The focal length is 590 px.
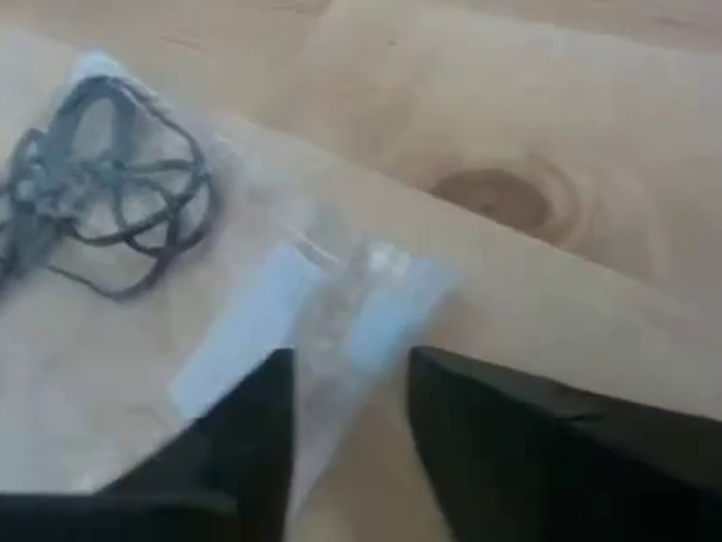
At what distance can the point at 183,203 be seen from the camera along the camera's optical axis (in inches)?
5.99

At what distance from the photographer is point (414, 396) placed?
100 millimetres

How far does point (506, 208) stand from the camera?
0.386 ft

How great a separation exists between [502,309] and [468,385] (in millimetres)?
28

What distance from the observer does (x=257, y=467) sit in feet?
0.227

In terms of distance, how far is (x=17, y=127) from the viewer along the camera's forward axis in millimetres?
198

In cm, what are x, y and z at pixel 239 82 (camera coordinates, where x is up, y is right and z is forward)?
(5.2, -3.4, 15.9)

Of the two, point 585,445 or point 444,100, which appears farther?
point 444,100

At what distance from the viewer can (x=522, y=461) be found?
68 mm

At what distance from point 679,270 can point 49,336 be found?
0.495ft

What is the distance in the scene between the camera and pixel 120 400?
13.9 cm

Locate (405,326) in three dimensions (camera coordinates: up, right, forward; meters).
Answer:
(-0.011, 0.008, 0.117)

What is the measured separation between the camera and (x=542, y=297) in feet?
0.358

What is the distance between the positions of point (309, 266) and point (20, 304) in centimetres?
9.8

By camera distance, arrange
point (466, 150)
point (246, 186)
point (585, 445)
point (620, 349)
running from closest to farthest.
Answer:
1. point (585, 445)
2. point (620, 349)
3. point (466, 150)
4. point (246, 186)

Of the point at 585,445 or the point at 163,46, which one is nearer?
the point at 585,445

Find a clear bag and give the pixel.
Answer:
(313, 293)

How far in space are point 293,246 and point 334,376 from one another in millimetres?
32
